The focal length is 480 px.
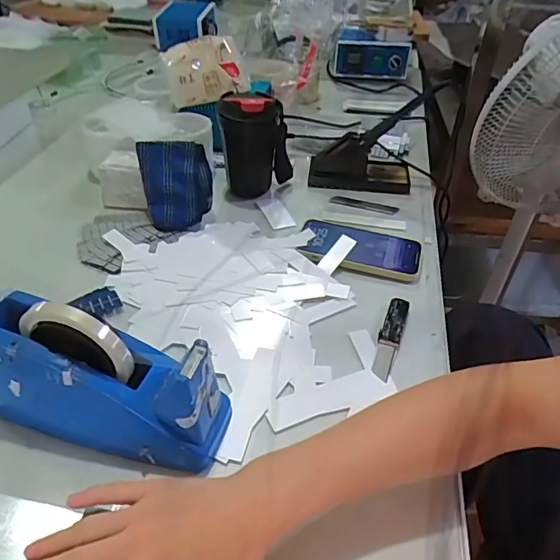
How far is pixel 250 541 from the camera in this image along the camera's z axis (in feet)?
1.018

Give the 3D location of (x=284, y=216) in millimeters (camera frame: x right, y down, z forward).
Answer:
(6, -91, 701)

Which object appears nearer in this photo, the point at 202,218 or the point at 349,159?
the point at 202,218

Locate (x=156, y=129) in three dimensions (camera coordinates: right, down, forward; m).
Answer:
(-0.186, -0.227, 0.729)

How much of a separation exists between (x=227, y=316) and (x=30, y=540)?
0.272 meters

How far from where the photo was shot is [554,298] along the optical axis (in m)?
1.627

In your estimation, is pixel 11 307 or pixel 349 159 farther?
pixel 349 159

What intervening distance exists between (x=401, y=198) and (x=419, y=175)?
6.8cm

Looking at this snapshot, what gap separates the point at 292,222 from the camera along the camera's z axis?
0.690 metres

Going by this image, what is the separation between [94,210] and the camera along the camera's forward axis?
0.700 meters

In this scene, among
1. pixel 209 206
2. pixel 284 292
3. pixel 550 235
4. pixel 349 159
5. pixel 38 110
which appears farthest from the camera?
pixel 550 235

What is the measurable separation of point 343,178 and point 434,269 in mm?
238

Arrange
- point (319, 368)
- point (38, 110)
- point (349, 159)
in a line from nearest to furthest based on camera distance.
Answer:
point (319, 368), point (349, 159), point (38, 110)

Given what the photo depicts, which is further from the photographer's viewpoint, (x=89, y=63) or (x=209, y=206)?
(x=89, y=63)

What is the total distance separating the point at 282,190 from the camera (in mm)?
761

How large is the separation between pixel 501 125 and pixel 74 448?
2.276 feet

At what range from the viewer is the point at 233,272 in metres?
0.598

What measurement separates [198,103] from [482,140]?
45.0 cm

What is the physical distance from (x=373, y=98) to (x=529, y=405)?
35.93 inches

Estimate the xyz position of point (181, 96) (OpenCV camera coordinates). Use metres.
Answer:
(-0.157, -0.292, 0.772)

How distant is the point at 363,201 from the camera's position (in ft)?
2.463

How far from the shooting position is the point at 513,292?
5.177ft

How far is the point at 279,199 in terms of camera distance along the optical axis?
2.433 ft
